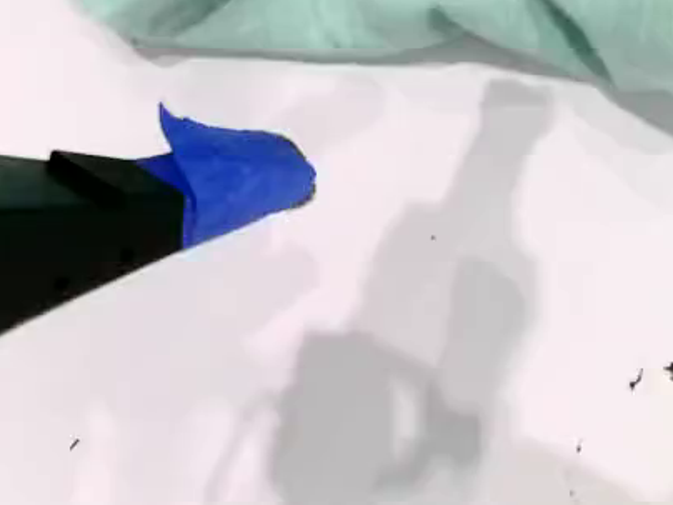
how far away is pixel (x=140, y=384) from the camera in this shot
210 millimeters.
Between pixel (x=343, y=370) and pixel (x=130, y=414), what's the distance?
71 millimeters.
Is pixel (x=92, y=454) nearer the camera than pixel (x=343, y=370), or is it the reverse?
Pixel (x=343, y=370).
